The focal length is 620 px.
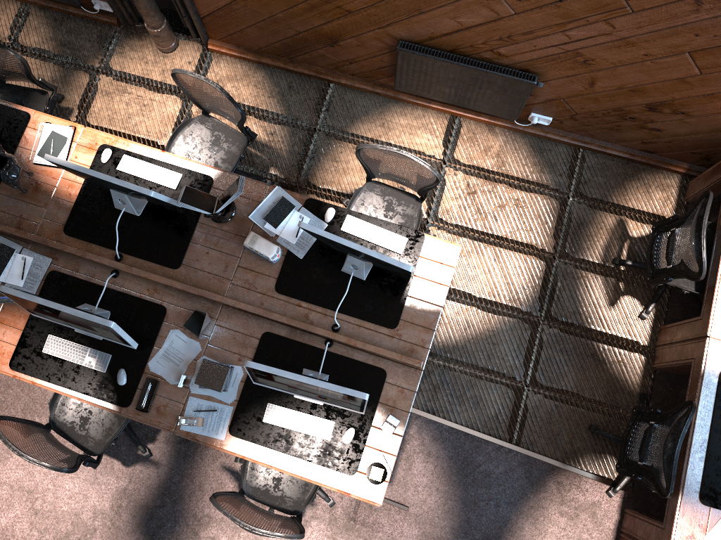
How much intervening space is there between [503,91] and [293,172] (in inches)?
68.3

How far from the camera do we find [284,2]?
4399mm

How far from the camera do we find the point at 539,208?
497 cm

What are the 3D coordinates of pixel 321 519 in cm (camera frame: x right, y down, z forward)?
(-28, 180, 450)

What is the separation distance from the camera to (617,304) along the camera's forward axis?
4.80 m

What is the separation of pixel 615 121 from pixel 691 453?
2.39 metres

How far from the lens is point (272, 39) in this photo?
4925 mm

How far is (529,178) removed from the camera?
5.03 meters

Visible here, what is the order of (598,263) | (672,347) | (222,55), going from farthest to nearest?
(222,55), (598,263), (672,347)

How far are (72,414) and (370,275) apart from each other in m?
2.22

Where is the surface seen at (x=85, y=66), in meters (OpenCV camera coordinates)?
(-2.32, -1.72, 5.28)

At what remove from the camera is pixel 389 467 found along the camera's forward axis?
12.6 feet

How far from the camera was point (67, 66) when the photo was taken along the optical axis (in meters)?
5.28

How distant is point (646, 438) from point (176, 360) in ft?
9.98

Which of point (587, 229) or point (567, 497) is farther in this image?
point (587, 229)

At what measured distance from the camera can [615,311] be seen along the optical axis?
188 inches

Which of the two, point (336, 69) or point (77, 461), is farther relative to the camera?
point (336, 69)

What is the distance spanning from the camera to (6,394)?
15.4 feet

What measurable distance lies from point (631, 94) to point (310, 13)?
2.30 metres

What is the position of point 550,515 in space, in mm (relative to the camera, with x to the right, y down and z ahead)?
(1361, 1760, 4478)

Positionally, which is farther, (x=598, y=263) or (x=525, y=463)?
(x=598, y=263)

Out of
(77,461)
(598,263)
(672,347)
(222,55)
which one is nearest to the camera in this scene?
(77,461)

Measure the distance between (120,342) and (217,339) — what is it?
1.94 feet
